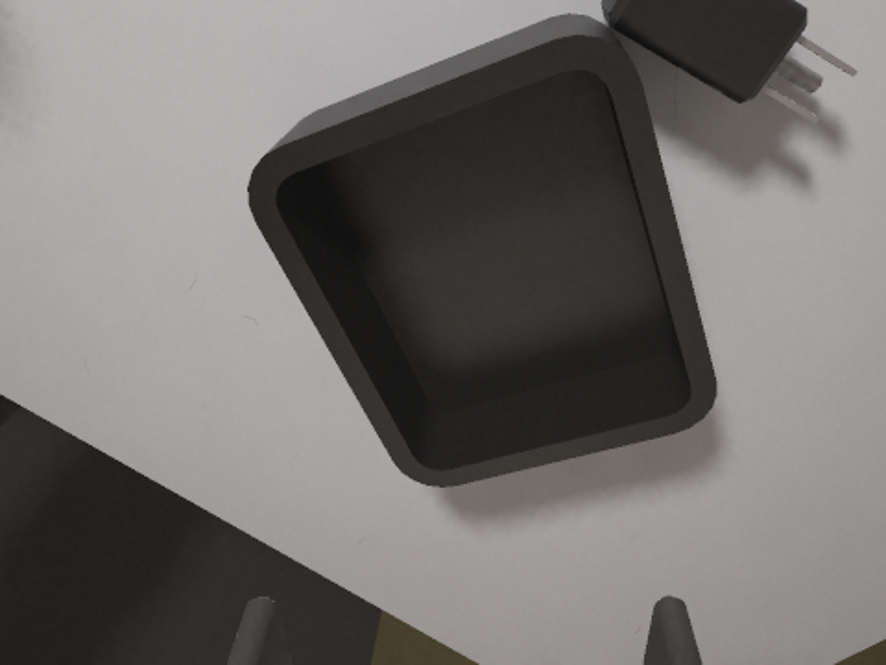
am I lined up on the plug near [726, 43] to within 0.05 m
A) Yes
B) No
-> B
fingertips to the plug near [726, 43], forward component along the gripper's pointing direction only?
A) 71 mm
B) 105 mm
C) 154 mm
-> B
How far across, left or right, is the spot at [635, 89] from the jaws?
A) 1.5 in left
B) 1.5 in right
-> B
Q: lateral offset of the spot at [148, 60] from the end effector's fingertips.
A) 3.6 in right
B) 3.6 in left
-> B
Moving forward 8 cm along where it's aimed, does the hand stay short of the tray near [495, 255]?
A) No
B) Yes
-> B
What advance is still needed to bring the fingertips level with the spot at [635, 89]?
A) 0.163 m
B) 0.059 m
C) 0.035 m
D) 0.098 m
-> D
